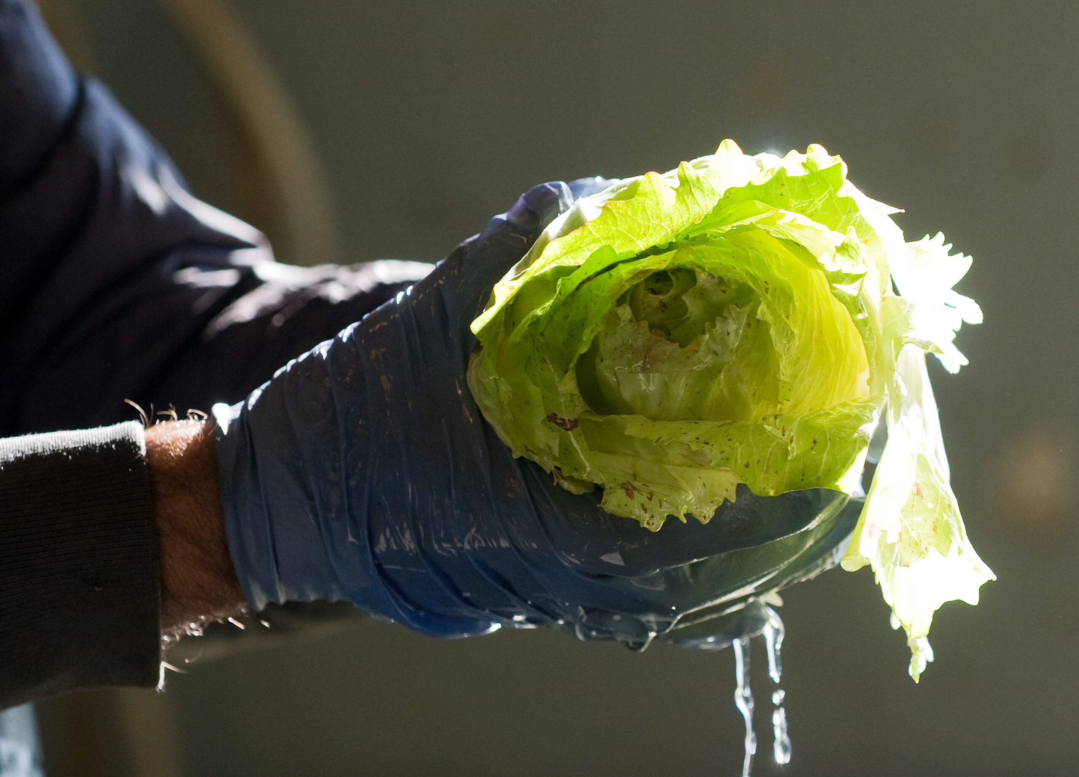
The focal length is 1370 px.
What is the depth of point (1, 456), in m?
0.440
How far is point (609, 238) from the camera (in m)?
0.378
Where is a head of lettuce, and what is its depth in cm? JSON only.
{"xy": [740, 361], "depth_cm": 39.8}
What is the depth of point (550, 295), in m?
0.389
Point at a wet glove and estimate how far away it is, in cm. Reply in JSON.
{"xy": [461, 498], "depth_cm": 42.9}
